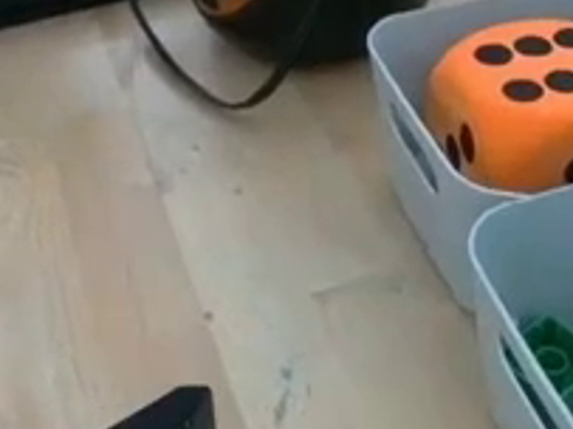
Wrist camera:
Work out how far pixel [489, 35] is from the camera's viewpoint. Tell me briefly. Its depth is about 15.8 inches.
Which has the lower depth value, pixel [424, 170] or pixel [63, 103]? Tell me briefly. Closer: pixel [424, 170]
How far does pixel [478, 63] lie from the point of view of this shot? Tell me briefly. Roughly 15.2 inches.
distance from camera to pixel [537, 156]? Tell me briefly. Roughly 14.2 inches.
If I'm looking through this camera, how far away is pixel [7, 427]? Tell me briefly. Depth: 14.8 inches.
